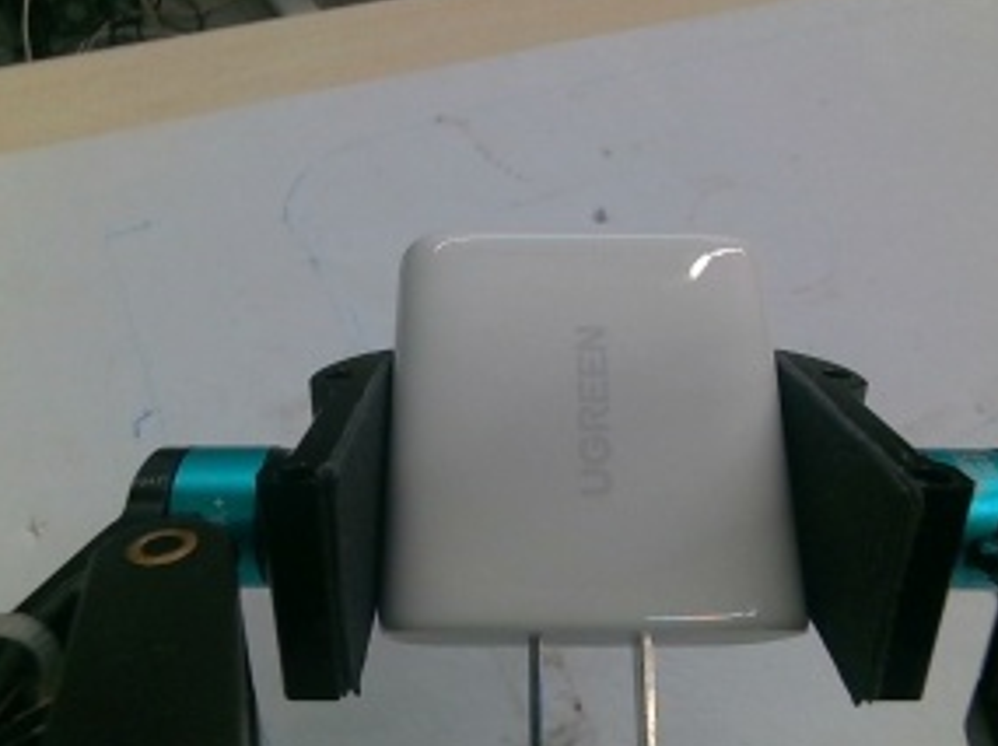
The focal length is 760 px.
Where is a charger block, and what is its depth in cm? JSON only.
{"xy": [590, 527], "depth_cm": 8.9}
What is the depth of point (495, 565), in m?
0.09
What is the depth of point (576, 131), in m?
0.27
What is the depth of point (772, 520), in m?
0.09
